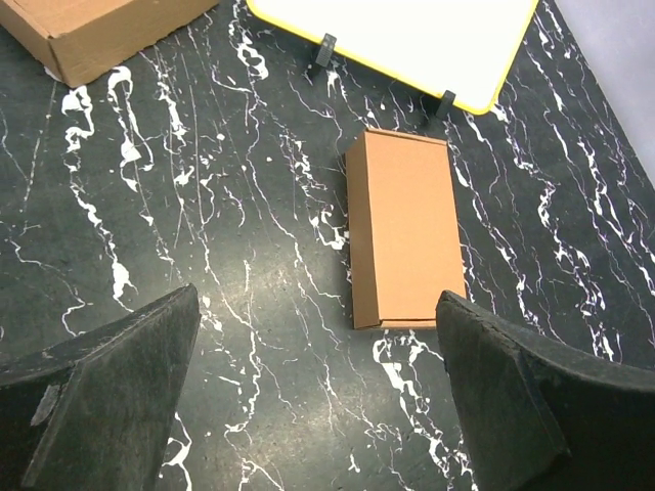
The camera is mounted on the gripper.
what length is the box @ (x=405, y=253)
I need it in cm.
My estimate is 18.1 cm.

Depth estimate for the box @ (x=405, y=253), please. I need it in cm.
Estimated at 34.9 cm.

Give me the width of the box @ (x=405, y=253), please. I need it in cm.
I'd estimate 10.2 cm.

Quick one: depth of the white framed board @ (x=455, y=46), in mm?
Depth: 438 mm.

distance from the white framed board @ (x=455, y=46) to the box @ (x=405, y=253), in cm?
The distance is about 25.5 cm.

